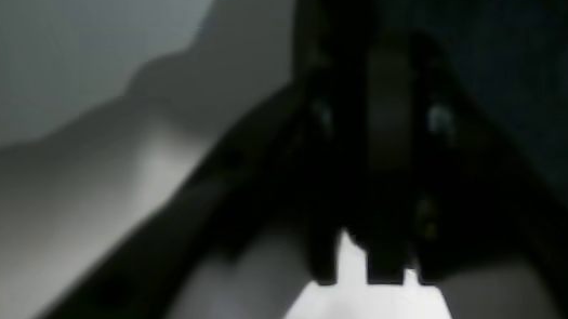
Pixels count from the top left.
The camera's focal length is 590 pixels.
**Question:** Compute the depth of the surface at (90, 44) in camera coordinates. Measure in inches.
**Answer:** 4.6 inches

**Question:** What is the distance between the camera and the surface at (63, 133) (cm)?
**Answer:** 12.0 centimetres

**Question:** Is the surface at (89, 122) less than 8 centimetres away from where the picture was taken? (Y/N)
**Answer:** N

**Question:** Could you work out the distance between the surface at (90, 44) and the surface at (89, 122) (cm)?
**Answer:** 1.5 centimetres

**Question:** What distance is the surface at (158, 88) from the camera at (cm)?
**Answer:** 12.1 centimetres

